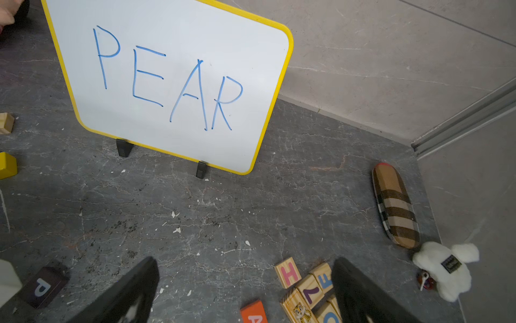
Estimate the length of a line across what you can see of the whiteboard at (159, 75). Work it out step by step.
True span ≈ 30.0 cm
Opposite edges: (55, 47), (273, 107)
Apparent span = √((273 - 55)² + (107 - 47)²) = 226 px
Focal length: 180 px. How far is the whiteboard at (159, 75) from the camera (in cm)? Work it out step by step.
Distance from the camera = focal length × true span / apparent span = 180 × 30.0 / 226 = 23.9 cm
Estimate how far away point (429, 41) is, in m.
0.345
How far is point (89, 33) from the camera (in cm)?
22.6
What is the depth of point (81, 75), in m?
0.254
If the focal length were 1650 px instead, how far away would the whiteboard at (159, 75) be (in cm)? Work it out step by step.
Distance from the camera = focal length × true span / apparent span = 1650 × 30.0 / 226 = 219.0 cm
